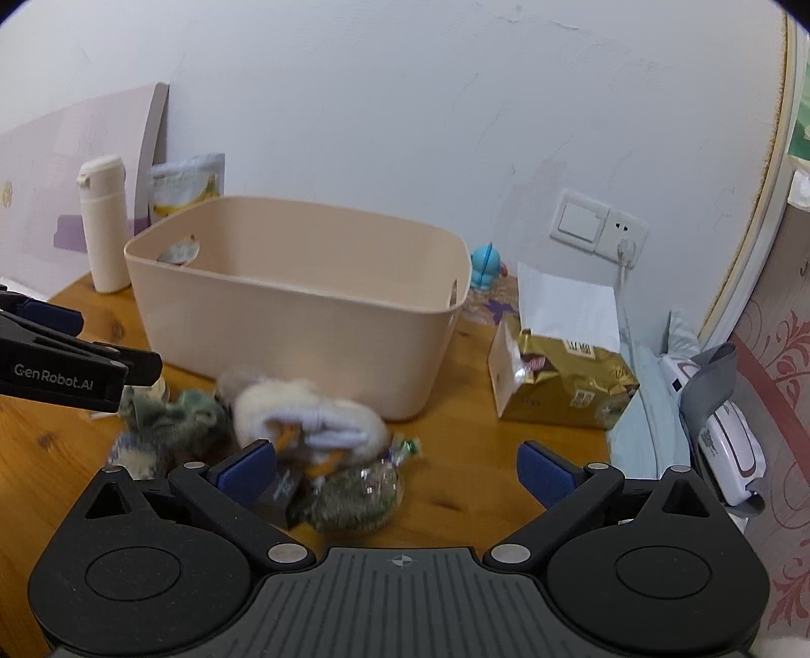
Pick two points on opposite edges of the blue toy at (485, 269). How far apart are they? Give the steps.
Physical size ≈ 6.8 cm
Edges: (485, 290), (486, 245)
Size in pixels = √((486 − 485)² + (290 − 245)²) = 45 px
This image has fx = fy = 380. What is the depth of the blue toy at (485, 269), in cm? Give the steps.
Distance from the camera = focal length × physical size ÷ size in pixels = 380 × 6.8 ÷ 45 = 57.4 cm
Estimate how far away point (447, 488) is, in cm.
27.3
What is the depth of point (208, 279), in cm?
23.2
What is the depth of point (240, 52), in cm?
47.3
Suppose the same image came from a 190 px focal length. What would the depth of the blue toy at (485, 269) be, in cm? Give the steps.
Distance from the camera = focal length × physical size ÷ size in pixels = 190 × 6.8 ÷ 45 = 28.7 cm
